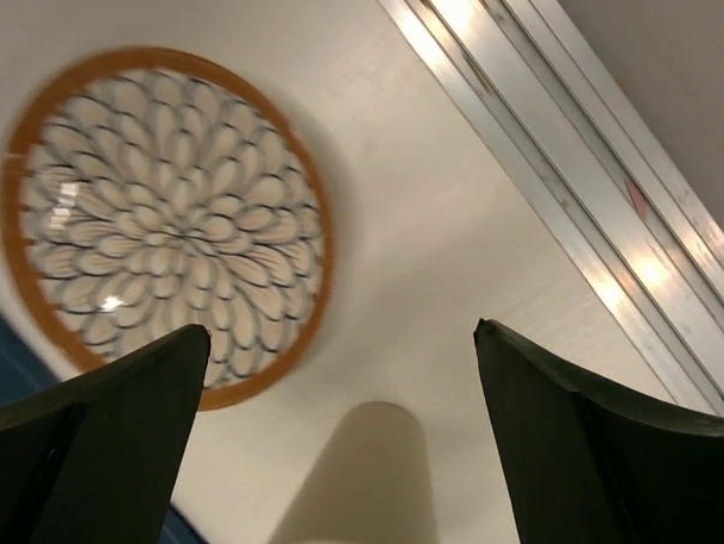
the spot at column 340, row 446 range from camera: 246 mm
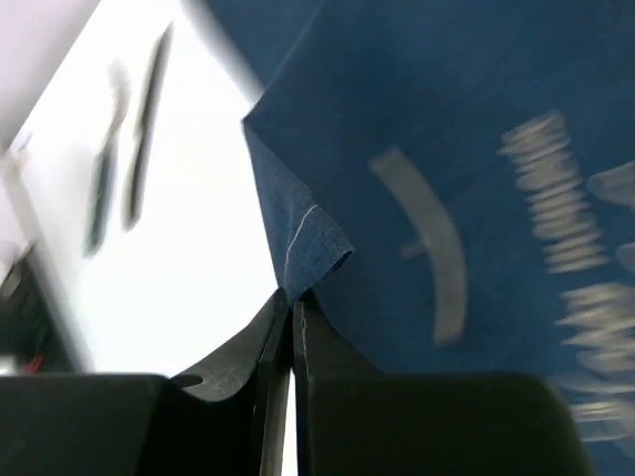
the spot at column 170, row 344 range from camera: 404 mm
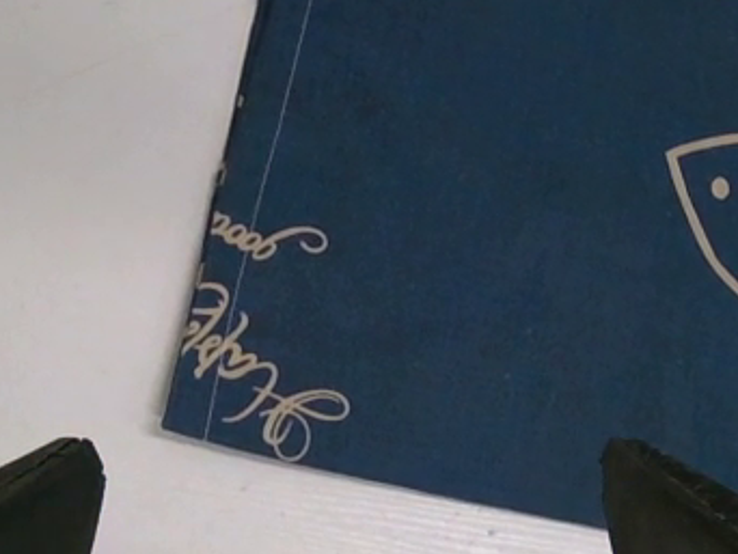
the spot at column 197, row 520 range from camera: 340 mm
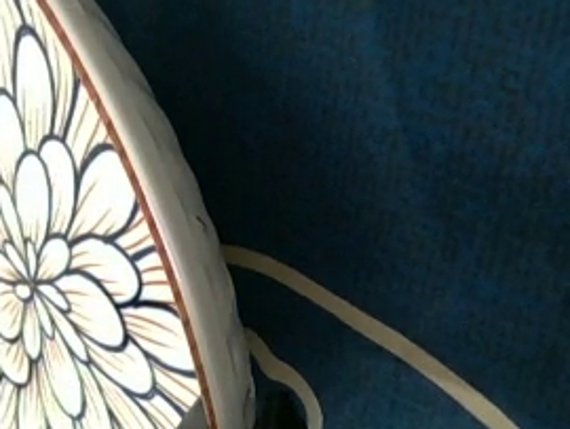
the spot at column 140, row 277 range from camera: 175 mm
